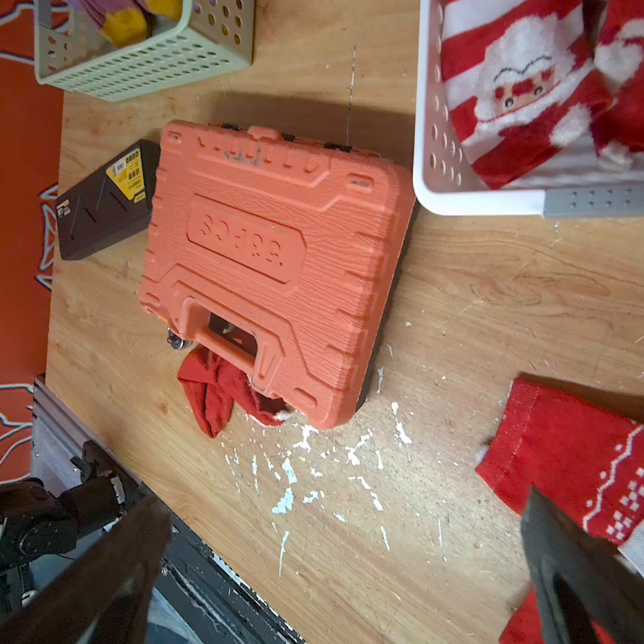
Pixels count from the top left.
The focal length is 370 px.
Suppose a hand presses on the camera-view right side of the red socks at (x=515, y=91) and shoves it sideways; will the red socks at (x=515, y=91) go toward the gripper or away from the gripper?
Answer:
Toward the gripper.
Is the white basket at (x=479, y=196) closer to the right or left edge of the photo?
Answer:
Right.
